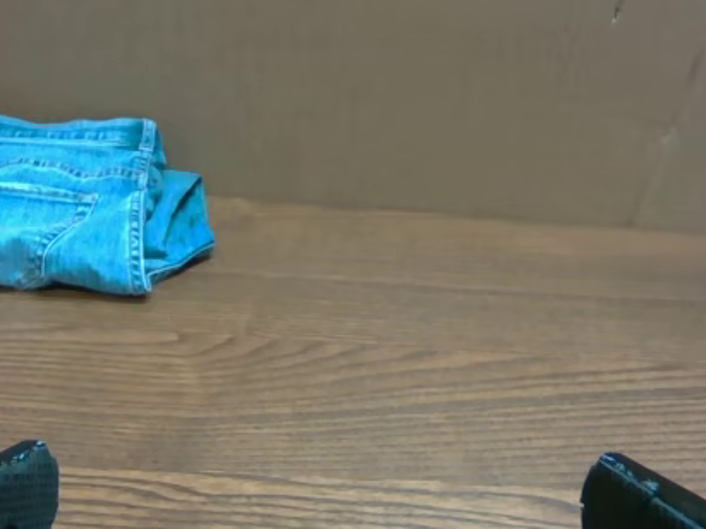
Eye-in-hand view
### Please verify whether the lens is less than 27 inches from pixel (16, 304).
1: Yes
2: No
1

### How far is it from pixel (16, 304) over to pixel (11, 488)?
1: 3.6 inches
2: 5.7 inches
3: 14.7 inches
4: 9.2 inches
3

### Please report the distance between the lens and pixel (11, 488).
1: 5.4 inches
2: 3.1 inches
2

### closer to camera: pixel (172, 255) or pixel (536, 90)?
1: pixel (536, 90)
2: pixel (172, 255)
2

